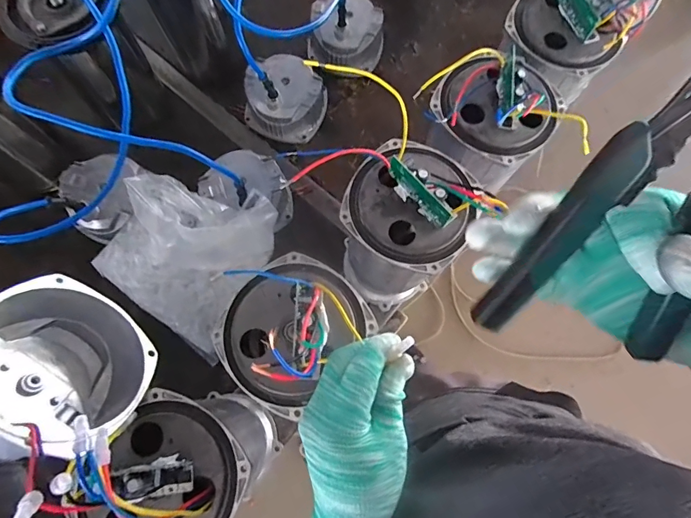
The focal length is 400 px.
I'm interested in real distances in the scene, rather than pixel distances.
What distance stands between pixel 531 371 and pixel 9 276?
137.9cm

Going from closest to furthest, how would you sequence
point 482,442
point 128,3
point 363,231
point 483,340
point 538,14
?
point 482,442, point 363,231, point 538,14, point 128,3, point 483,340

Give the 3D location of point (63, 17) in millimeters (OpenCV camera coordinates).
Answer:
(-361, -309, 509)

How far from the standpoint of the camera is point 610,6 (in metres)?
0.44

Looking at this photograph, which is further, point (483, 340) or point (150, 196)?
point (483, 340)

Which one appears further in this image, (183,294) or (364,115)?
(364,115)

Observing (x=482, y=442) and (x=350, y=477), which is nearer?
(x=350, y=477)

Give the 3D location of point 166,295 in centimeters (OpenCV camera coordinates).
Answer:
(-24.4, 5.0, 54.2)

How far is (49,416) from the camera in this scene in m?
0.34

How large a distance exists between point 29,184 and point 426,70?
69.4 cm

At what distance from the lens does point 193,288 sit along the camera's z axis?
0.55 m

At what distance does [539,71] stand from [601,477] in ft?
1.40

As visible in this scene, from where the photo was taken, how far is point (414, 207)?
15.99 inches

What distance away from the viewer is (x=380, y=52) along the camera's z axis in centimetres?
73.2

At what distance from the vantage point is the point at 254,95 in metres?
0.63

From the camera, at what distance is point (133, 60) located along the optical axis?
23.62 inches

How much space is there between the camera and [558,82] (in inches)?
18.64

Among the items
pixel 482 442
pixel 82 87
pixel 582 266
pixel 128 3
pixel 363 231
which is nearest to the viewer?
pixel 582 266

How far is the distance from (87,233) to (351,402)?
52.4 centimetres

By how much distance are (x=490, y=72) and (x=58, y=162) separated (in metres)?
0.65

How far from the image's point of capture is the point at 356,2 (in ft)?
2.26

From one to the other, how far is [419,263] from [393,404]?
143 mm

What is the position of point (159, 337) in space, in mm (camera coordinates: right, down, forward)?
(-270, 115, 578)
